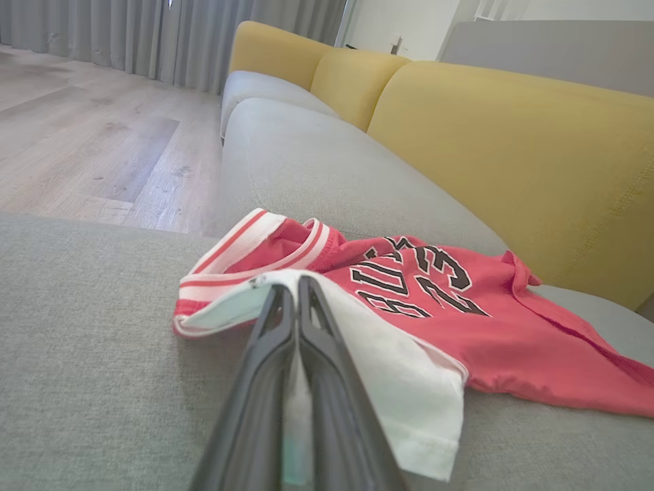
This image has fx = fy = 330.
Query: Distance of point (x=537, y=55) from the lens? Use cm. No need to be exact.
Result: 118cm
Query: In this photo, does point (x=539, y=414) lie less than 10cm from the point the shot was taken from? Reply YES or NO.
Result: NO
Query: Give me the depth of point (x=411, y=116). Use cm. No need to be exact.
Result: 124cm
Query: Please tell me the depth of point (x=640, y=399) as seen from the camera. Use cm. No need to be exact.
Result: 27cm
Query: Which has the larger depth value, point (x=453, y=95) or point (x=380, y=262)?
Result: Point (x=453, y=95)
